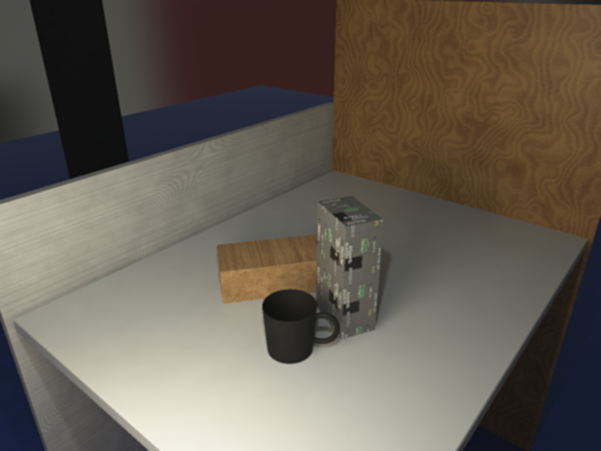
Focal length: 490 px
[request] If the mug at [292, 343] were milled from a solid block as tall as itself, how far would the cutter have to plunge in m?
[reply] 0.090
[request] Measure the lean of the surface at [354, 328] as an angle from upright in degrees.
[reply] 0
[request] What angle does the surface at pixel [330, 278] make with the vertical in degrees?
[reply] 0
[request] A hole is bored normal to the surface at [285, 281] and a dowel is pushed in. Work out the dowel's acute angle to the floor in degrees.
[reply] 0
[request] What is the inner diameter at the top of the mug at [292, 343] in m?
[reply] 0.091
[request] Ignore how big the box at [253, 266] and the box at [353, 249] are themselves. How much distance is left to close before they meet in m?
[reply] 0.040
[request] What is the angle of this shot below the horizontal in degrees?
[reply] 27
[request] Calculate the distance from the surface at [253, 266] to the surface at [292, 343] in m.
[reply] 0.215
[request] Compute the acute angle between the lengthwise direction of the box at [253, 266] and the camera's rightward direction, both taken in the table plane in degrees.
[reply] 12
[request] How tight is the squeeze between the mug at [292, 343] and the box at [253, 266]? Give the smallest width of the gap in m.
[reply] 0.113
